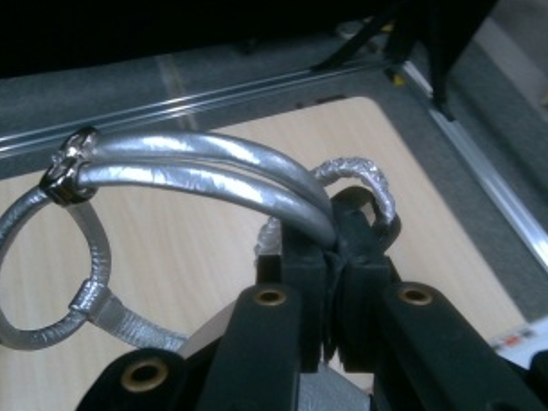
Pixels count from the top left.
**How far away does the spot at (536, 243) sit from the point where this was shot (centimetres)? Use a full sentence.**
Along the camera's viewing axis, the spot at (536, 243) is 110.8 cm out.

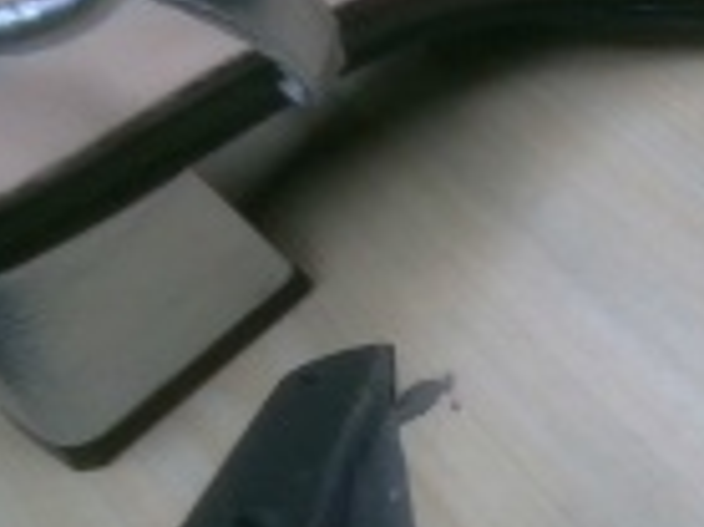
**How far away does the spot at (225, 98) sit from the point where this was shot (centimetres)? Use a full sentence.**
Along the camera's viewing axis, the spot at (225, 98) is 19.0 cm out.

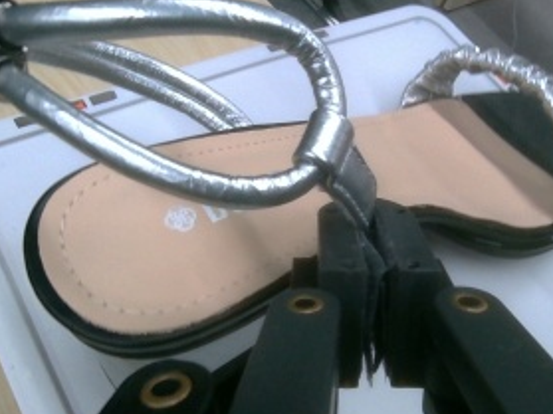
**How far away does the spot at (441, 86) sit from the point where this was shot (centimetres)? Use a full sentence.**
Along the camera's viewing axis, the spot at (441, 86) is 19.1 cm out.

